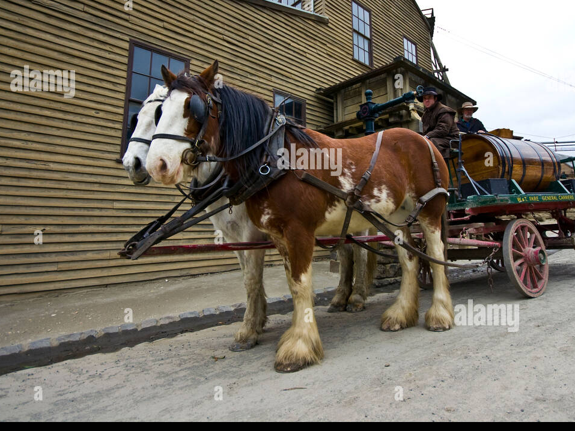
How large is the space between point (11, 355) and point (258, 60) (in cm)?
727

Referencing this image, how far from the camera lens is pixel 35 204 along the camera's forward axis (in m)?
5.66

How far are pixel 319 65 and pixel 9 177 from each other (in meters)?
7.55

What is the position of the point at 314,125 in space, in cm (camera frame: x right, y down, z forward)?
(76, -250, 942)

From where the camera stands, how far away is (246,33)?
321 inches

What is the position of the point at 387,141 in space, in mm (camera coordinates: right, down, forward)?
(995, -730, 3333)

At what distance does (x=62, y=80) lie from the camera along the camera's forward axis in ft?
19.5

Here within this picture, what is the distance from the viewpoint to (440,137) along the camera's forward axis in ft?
14.6

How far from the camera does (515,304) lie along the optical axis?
373cm

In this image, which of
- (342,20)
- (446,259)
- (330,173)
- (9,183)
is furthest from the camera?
(342,20)

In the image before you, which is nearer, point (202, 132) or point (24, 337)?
point (202, 132)

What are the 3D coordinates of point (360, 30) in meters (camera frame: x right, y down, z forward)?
(2.51, -6.34, 11.29)

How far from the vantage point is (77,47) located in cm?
607

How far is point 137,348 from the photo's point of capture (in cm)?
362

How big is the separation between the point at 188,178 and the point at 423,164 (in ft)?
7.34

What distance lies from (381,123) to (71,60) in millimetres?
6314

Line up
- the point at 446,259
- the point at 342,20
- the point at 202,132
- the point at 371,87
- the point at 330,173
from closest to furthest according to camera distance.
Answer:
the point at 202,132, the point at 330,173, the point at 446,259, the point at 371,87, the point at 342,20

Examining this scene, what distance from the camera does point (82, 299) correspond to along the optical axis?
5477 mm

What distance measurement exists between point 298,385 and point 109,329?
2.51 meters

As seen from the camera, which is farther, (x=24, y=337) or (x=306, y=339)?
(x=24, y=337)

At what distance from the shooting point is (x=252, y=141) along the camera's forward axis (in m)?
2.68

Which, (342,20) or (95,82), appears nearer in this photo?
(95,82)

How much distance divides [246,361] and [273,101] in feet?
22.5
